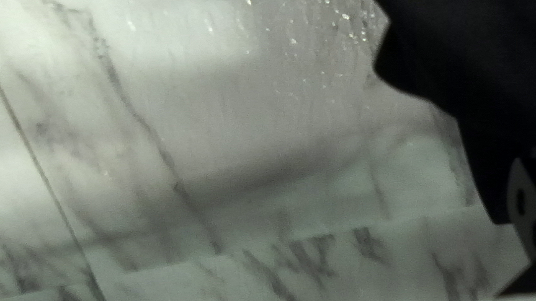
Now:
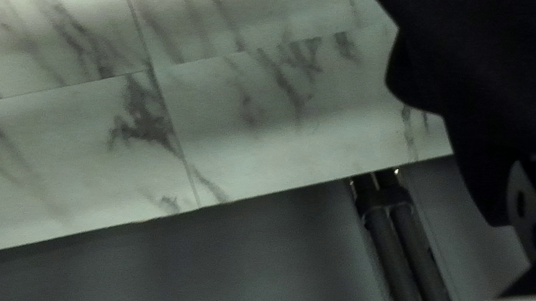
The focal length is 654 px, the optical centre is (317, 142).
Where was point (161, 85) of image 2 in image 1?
[108, 298]
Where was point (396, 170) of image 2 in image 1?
out of view
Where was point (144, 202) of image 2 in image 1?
out of view
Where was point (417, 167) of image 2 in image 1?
out of view
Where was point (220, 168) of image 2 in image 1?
out of view
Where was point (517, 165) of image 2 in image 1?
on the gripper
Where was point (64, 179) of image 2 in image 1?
out of view
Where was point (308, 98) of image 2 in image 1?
out of view
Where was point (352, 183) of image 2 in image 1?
out of view
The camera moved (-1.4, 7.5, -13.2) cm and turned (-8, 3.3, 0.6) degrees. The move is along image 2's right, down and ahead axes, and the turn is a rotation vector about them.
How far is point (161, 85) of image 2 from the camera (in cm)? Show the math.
Match in image 1: (108, 298)
Lens distortion: small
Without the rotation = (108, 298) rotated by (8, -3.3, -0.6) degrees = (72, 208)
Shift in y = 208 - 85 = 123 px
Pixels from centre = 208 - 142 = 66 px
Depth = (focal length × move down - pixels from centre × move ahead) / shift = (654 × 7.5 - 66 × (-13.2)) / 123 = (4905 - (-871.2)) / 123 = 5776.2 / 123 = 47.0 cm
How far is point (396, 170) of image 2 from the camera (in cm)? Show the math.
Match in image 1: out of view, so can't triangulate
Depth by eye ≈ 60.0 cm
